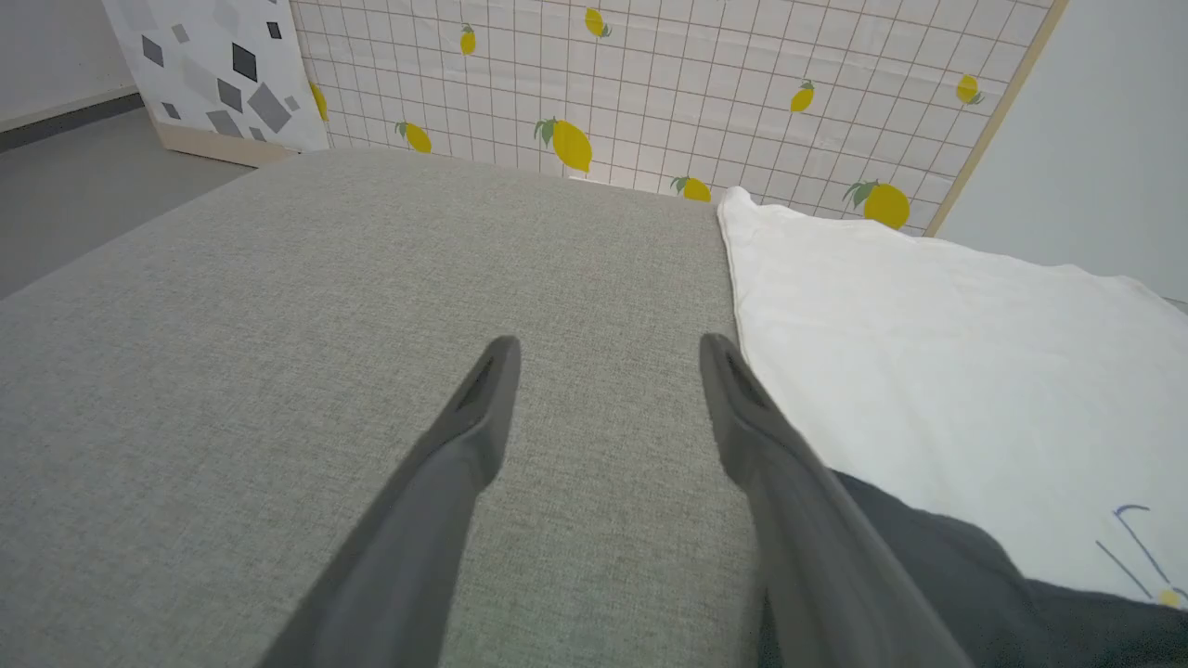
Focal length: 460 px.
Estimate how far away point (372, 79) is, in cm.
84.9
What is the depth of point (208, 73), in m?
0.921
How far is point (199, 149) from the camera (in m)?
1.052
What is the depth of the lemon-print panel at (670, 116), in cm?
79.6
